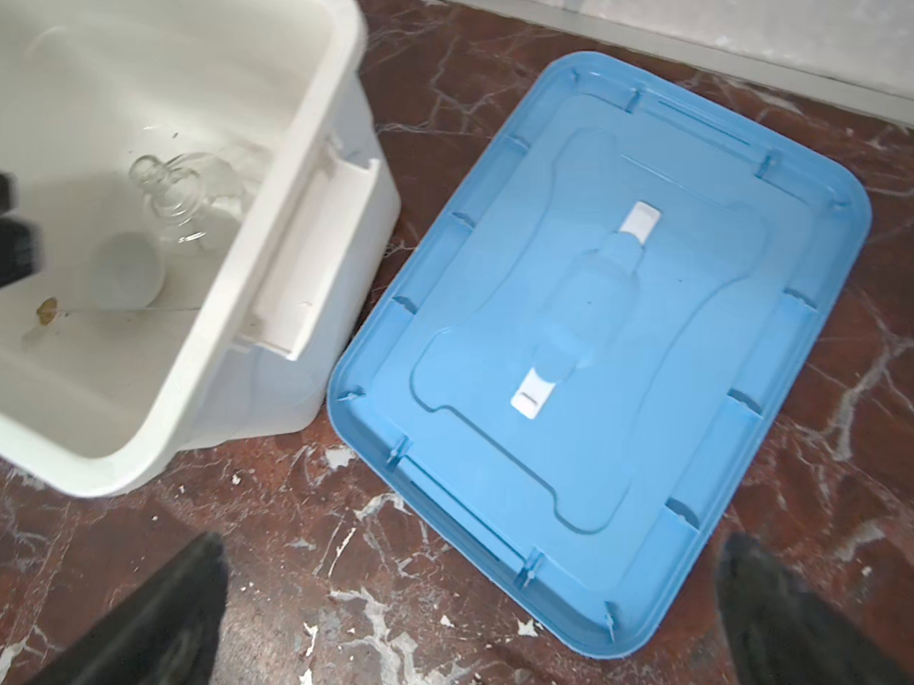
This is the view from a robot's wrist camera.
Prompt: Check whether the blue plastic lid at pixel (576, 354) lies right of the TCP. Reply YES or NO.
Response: YES

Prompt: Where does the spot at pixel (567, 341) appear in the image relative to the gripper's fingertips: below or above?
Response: above

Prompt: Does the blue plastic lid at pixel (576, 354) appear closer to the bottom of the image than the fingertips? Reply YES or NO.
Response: NO

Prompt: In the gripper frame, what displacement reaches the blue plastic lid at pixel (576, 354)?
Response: 0.080 metres to the right; 0.108 metres down; 0.211 metres forward

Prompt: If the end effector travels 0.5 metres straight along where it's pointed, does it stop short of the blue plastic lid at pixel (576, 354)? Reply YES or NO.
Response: NO

